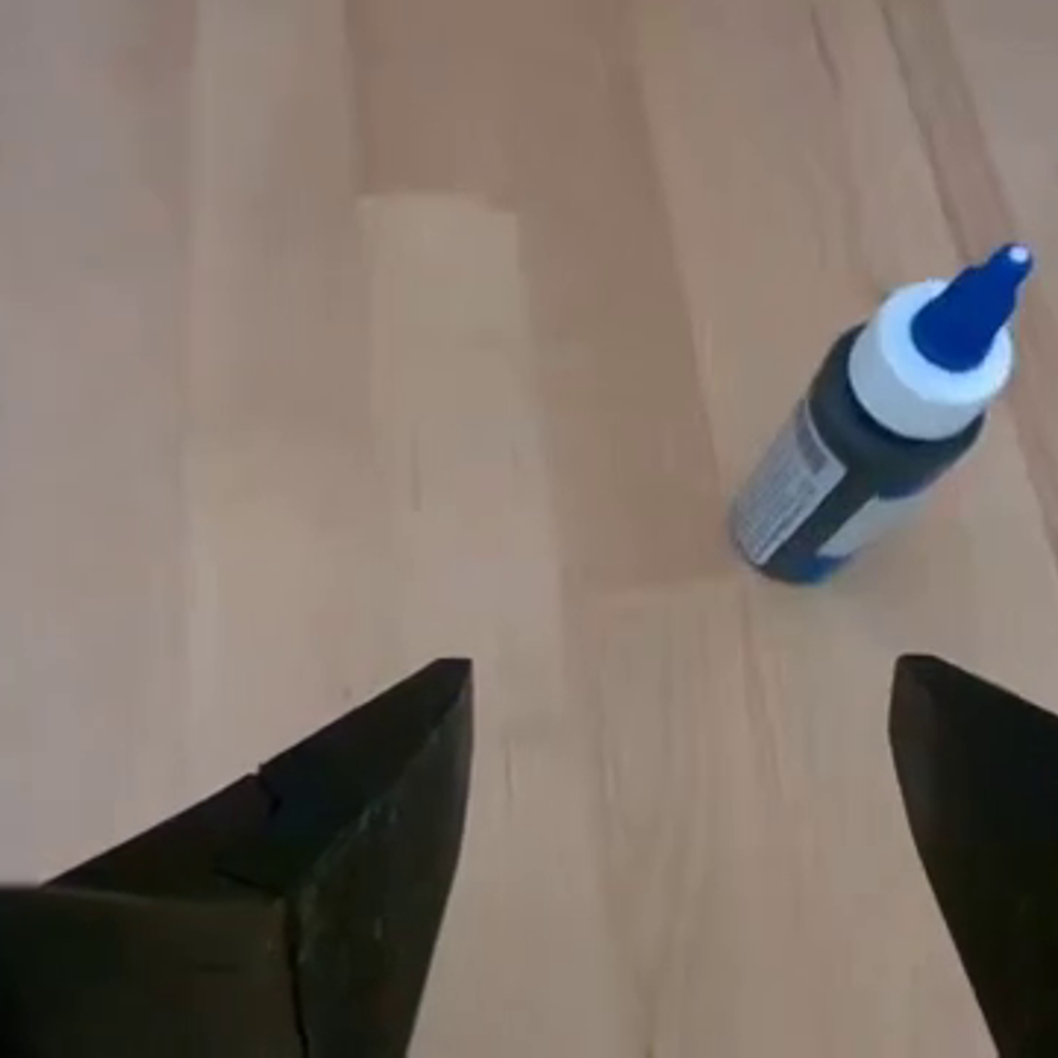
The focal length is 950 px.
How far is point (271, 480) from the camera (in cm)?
25.3
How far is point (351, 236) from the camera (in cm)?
28.6
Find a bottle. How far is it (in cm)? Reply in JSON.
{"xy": [868, 442], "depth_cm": 19.2}
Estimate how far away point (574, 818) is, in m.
0.230
